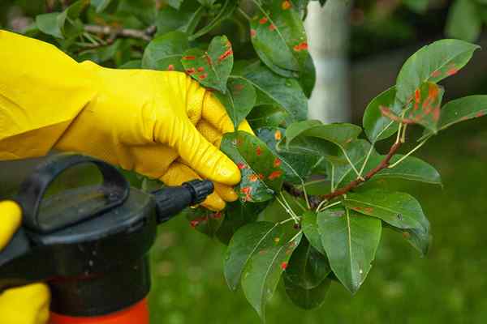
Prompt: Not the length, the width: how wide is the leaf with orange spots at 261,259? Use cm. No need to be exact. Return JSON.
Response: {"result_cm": 5}

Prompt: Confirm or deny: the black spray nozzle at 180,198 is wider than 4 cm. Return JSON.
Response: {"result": false}

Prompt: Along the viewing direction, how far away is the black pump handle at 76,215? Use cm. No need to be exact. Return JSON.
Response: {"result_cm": 78}

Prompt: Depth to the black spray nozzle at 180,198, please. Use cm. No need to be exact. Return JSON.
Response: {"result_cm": 85}

